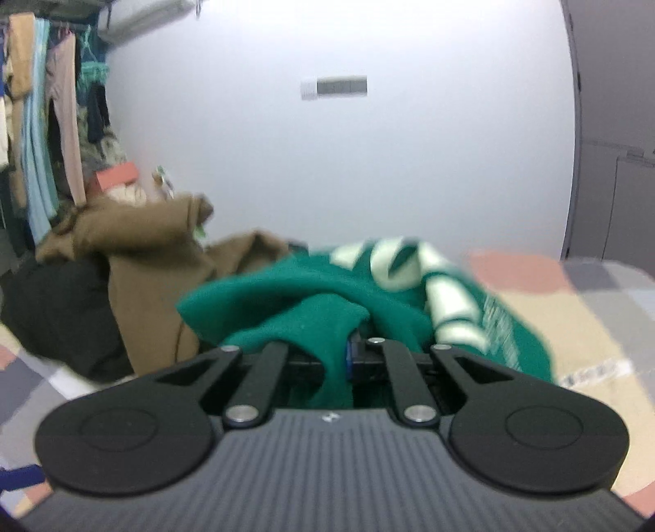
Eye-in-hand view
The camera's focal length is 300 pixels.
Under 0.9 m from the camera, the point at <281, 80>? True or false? False.
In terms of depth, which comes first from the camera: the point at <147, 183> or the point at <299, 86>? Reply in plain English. The nearer one is the point at <299, 86>.
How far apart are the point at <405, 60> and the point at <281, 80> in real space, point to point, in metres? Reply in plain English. Around 0.7 m.
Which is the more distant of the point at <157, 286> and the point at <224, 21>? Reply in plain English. Farther: the point at <224, 21>
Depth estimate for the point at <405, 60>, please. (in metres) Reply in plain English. About 1.3 m from the camera.
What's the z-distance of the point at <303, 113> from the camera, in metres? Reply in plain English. Close to 1.5 m.
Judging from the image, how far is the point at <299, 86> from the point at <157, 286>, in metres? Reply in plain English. They're about 1.4 m apart.
